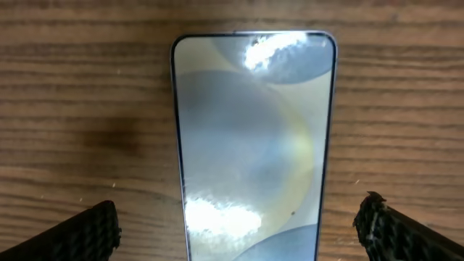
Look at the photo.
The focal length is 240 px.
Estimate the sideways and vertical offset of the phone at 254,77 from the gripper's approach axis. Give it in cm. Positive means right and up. (1.1, 4.6)
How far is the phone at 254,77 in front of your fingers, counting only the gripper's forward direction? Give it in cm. 4.2
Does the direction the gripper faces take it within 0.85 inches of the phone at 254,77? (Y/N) N
